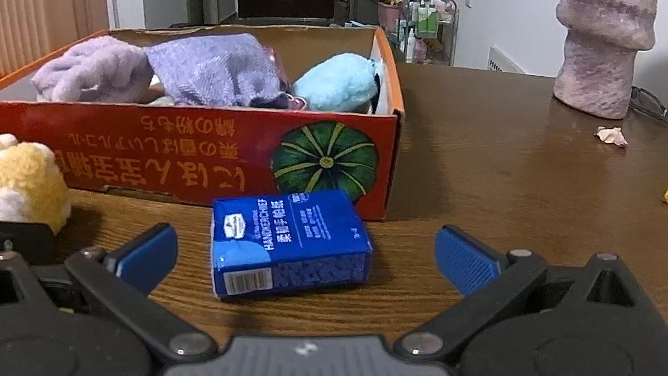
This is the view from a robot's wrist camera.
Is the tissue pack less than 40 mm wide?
No
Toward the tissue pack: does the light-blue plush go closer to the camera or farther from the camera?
Closer
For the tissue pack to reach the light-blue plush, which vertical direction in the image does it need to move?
Up
